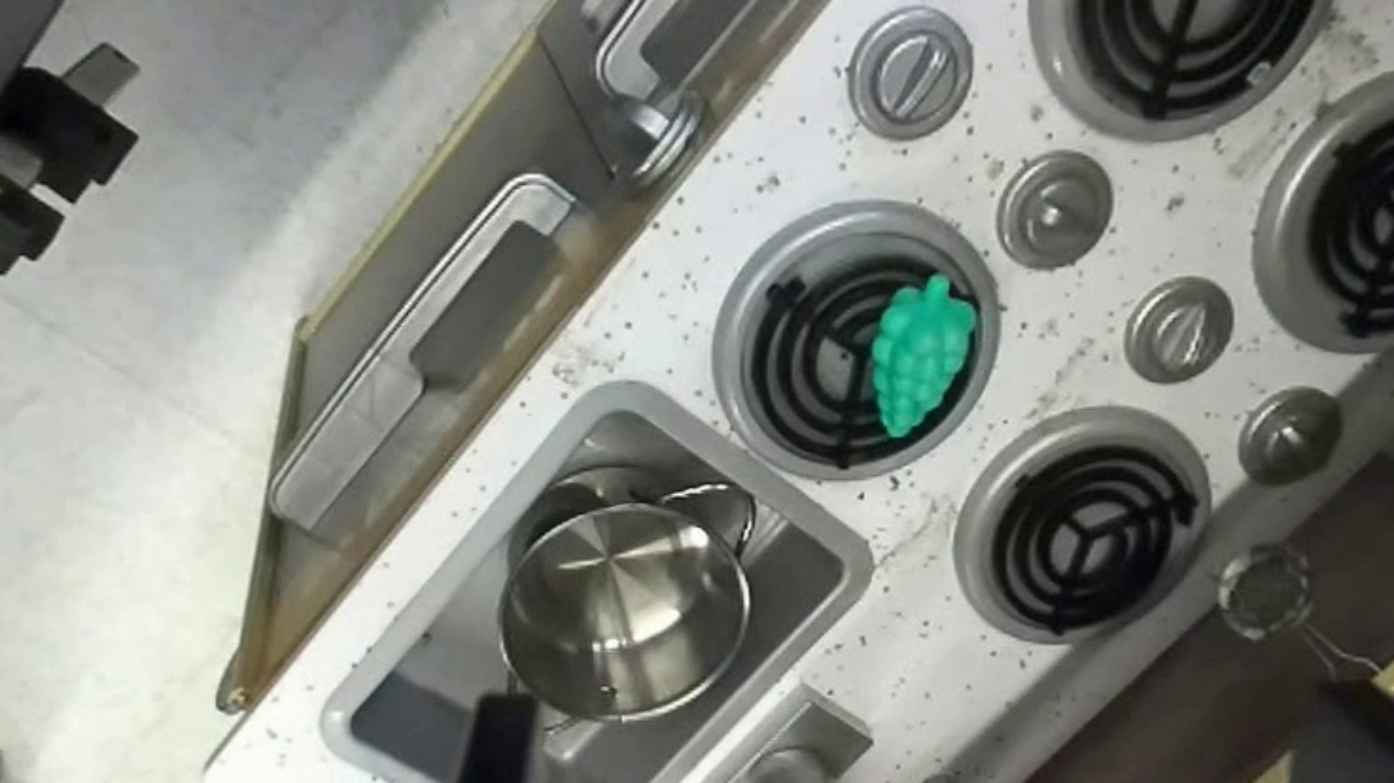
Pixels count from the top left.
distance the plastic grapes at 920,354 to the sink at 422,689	12.0 inches
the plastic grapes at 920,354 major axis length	3.1 inches
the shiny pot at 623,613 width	5.1 inches
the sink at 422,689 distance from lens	28.4 inches
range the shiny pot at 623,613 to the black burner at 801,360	6.7 inches
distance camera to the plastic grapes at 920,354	24.9 inches
